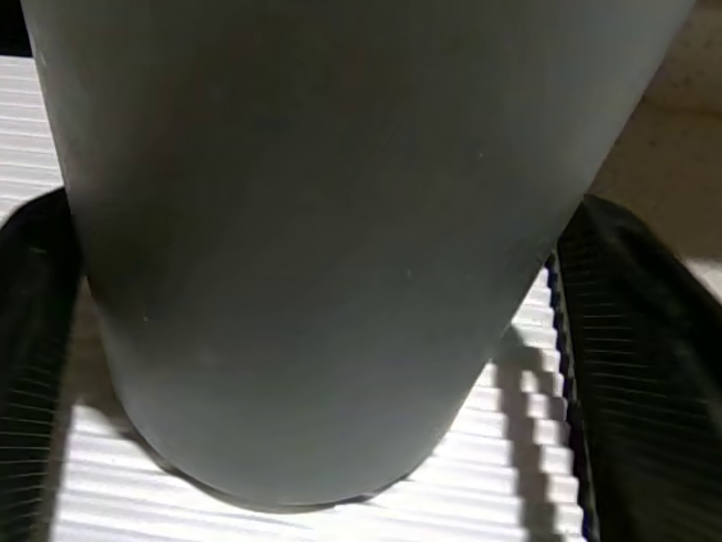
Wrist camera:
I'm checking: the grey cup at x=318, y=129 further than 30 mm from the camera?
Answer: Yes.
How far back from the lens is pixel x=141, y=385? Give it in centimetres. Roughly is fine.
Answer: 11
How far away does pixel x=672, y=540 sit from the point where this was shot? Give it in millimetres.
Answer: 89
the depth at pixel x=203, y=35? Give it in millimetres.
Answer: 61
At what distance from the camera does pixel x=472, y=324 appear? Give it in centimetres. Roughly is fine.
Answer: 10
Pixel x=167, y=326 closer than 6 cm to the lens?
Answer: No.
